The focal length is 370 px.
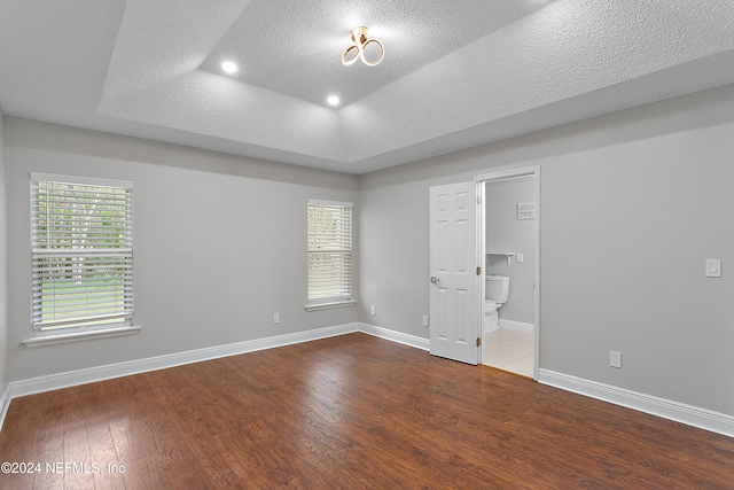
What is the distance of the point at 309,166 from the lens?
206 inches

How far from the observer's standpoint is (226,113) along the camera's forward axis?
372 centimetres

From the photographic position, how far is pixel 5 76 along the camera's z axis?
8.29 feet

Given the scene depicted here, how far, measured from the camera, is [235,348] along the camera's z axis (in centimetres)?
454

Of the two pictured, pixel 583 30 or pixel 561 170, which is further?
pixel 561 170

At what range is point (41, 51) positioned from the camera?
7.34 ft

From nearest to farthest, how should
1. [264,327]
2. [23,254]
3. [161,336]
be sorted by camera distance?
1. [23,254]
2. [161,336]
3. [264,327]

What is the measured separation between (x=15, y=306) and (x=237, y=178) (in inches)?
95.6

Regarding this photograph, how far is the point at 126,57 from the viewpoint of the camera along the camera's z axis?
8.13ft

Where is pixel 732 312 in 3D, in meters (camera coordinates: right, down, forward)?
(2.59, 0.48, 2.62)

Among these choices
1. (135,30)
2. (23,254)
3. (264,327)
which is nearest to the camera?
(135,30)

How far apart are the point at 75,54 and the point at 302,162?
2820mm

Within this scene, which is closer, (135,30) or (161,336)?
(135,30)

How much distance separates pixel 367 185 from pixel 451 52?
2762mm

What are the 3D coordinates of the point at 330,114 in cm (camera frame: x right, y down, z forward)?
(-43, -155, 440)

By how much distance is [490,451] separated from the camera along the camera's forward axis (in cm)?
242

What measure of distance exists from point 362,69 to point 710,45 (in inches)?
95.9

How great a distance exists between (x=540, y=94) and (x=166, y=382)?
14.0 ft

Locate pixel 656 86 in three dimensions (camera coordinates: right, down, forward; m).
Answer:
(2.10, -1.15, 2.69)

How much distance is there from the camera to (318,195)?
17.6 feet

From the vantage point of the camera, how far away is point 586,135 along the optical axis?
3336 mm

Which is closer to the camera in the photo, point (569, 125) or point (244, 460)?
point (244, 460)

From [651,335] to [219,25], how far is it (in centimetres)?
402
